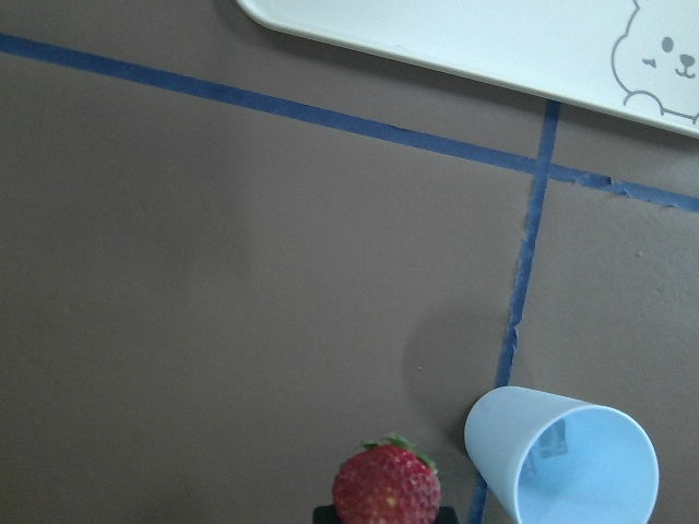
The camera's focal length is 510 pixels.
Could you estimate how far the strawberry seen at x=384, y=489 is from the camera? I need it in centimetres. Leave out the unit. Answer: 14.4
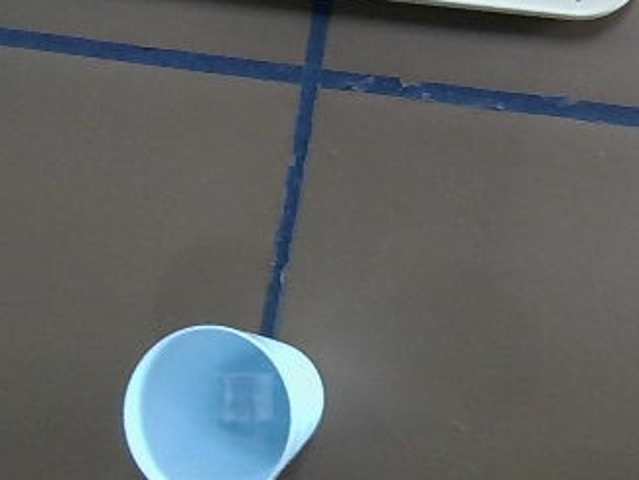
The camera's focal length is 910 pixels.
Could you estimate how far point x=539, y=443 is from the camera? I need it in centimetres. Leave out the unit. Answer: 43.2
